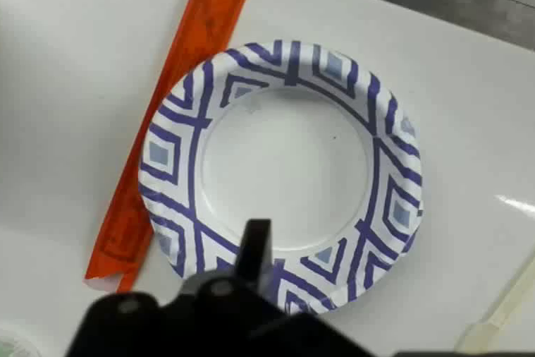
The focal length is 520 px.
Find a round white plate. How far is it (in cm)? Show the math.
Location: (280, 142)
Endpoints: (149, 127), (421, 217)
Size in the image = sqrt((421 - 149)^2 + (217 - 127)^2) = 287 px
True size ≈ 15.8 cm
Distance = focal length * true size / size in the image = 520 * 15.8 / 287 = 28.6 cm
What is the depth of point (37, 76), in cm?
29.5
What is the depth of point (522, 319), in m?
0.34
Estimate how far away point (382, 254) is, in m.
0.30
